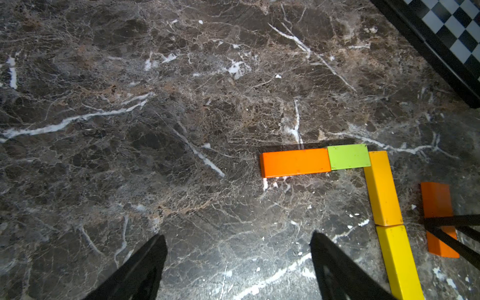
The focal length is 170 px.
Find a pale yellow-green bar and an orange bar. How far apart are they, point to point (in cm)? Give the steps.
Pale yellow-green bar: pixel (405, 288), depth: about 20.1 cm
Orange bar: pixel (280, 164), depth: about 20.8 cm
Offset in the image plane: about 20.2 cm
Depth offset = 20.8 - 20.1 = 0.7 cm
Distance = sqrt(offset in the image plane^2 + depth offset^2) = sqrt(20.2^2 + 0.7^2) = 20.2 cm
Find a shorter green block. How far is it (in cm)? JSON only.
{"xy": [349, 156], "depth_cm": 22.3}
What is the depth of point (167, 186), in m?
0.197
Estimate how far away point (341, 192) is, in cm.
22.8
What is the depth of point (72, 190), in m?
0.182
